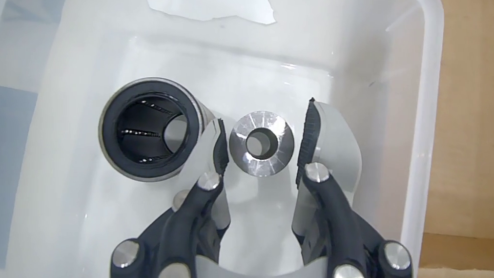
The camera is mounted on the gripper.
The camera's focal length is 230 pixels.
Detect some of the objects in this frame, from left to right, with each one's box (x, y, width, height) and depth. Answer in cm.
- silver metal cylinder: [98, 78, 116, 104], 14.2 cm
- silver metal cylinder: [229, 111, 65, 66], 13.9 cm

